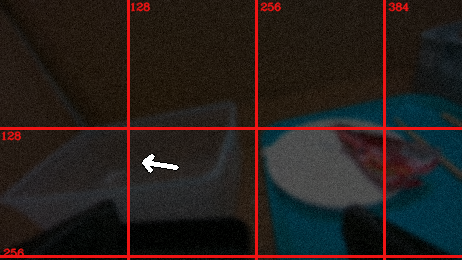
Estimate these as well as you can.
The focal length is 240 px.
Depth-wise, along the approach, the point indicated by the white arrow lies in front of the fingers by 12.6 inches.
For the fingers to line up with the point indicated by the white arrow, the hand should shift 6.8 inches to the left.
